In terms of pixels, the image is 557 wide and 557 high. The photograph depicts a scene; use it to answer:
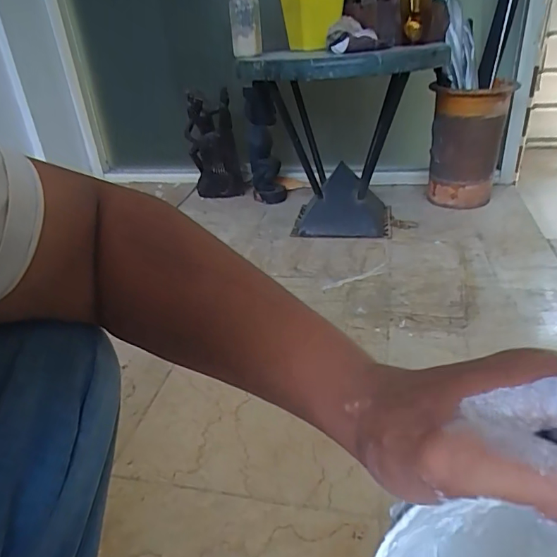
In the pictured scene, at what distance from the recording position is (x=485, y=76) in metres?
1.359

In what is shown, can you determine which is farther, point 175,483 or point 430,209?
point 430,209

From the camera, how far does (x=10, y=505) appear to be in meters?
0.281

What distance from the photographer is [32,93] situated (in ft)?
5.652

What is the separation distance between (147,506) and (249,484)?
145 mm

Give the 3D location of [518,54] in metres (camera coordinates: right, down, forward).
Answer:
(0.713, -0.665, 1.401)

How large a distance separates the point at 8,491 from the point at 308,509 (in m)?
0.451

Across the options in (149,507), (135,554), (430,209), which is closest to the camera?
(135,554)

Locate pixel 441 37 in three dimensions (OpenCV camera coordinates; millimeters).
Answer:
(392, -580, 1138)

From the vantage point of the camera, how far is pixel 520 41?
4.504ft

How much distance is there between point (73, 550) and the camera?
1.182ft

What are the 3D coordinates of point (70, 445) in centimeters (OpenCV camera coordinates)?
(-13.8, 11.2, 31.5)

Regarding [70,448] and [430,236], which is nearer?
[70,448]

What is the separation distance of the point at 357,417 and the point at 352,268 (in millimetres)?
1039

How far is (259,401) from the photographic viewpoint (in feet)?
2.658

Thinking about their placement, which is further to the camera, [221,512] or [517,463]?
[221,512]

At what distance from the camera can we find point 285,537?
1.984 feet

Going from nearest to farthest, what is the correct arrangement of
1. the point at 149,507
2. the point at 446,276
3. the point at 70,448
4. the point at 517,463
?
the point at 517,463 → the point at 70,448 → the point at 149,507 → the point at 446,276

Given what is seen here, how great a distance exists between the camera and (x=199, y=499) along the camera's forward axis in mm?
662

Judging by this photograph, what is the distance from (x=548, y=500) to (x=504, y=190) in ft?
4.960

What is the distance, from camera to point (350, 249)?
4.207 feet

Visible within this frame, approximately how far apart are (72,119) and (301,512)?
1582 mm

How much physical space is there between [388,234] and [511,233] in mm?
325
